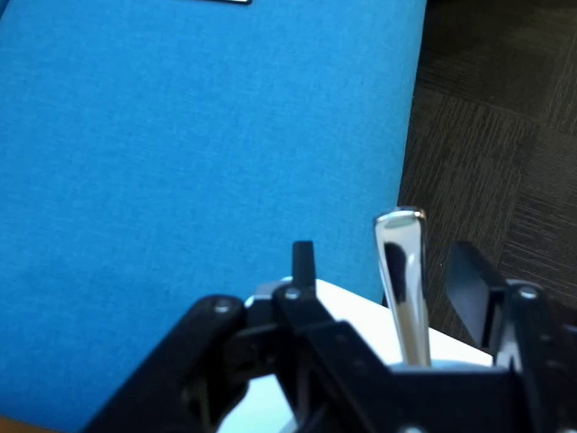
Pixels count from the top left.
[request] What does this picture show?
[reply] A black gripper is positioned around a shiny metal utensil handle, with a white object beneath it, a blue fabric surface beside it and dark carpet on the right.
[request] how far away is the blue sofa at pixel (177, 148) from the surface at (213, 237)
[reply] The surface at (213, 237) and the blue sofa at pixel (177, 148) sit about 0.103 metres from each other.
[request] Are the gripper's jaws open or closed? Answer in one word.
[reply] Open
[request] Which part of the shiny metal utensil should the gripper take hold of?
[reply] The exposed upper end
